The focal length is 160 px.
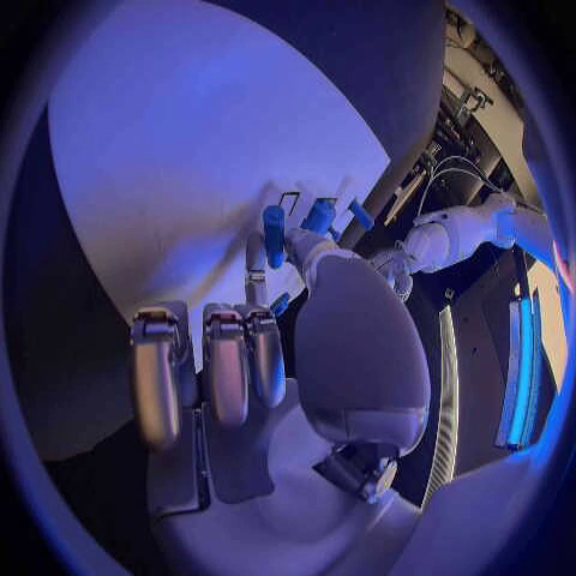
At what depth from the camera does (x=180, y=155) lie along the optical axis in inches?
2.11

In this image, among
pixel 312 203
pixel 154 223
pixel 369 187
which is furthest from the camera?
pixel 369 187

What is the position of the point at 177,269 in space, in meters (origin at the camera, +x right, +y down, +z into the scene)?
(-0.073, -0.010, 0.096)

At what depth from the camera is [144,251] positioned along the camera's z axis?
0.068 m

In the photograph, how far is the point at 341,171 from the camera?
15.4 cm

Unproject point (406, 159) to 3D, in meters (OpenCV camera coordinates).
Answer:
(0.342, -0.286, 0.316)

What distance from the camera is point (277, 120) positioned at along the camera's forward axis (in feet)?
0.239

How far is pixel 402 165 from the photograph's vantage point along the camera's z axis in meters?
0.328

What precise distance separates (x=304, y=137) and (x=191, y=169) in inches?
3.01

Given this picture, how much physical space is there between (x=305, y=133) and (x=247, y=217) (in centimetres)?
6.5

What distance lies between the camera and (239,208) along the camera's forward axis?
0.102 metres

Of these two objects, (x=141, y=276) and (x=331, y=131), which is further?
(x=331, y=131)

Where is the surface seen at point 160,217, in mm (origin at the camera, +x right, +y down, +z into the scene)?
(-63, -28, 65)

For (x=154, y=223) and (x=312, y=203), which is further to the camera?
(x=312, y=203)

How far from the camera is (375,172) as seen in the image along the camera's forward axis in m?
0.223

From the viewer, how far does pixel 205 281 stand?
0.129m

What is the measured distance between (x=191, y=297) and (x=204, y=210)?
0.070 m

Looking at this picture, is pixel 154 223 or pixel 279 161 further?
pixel 279 161

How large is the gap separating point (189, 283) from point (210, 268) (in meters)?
0.020

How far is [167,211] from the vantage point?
0.218 feet

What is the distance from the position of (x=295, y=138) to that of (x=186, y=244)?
9.0cm

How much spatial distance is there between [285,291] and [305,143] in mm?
257

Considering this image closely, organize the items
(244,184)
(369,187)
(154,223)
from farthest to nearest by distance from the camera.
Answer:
1. (369,187)
2. (244,184)
3. (154,223)
